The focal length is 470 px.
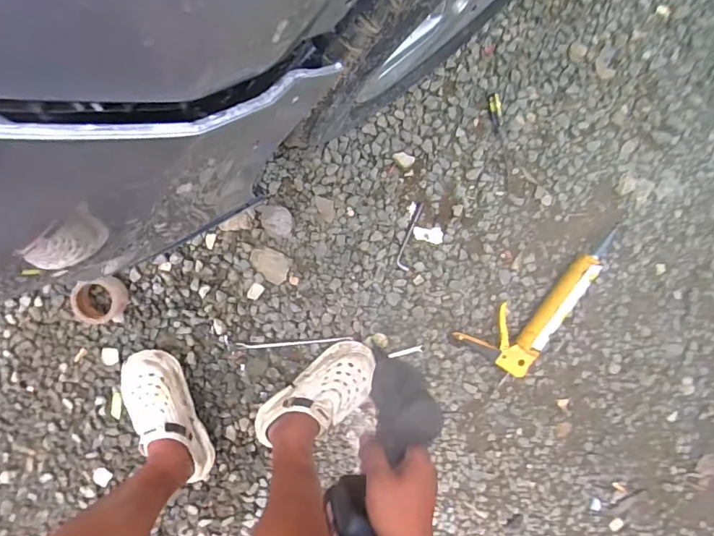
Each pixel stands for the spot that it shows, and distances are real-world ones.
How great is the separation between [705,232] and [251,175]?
0.99m

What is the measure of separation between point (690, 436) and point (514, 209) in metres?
0.67

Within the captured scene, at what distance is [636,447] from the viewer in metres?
1.08

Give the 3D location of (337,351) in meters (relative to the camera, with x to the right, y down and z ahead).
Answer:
(-0.042, 0.173, 0.981)

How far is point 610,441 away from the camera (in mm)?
1078

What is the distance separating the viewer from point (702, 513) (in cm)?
114.7

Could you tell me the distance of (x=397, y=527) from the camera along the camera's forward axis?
0.48 metres

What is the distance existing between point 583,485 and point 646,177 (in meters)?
0.70

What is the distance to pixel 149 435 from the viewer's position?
36.25 inches

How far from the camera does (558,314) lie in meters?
0.96

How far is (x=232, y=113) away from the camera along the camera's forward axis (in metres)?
0.26

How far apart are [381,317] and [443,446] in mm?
332

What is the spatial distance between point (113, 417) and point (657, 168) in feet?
4.11

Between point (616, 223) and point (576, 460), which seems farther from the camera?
point (576, 460)

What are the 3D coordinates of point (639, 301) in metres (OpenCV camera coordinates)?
(0.595, 0.071, 1.004)

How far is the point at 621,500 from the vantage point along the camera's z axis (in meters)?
1.11

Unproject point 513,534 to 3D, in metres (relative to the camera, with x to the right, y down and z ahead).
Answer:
(0.364, 0.621, 1.115)

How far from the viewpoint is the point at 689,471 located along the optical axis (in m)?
1.11

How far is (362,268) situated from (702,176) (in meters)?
0.71

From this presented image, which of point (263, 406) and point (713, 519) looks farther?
point (713, 519)

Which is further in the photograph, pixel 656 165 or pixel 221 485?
pixel 221 485
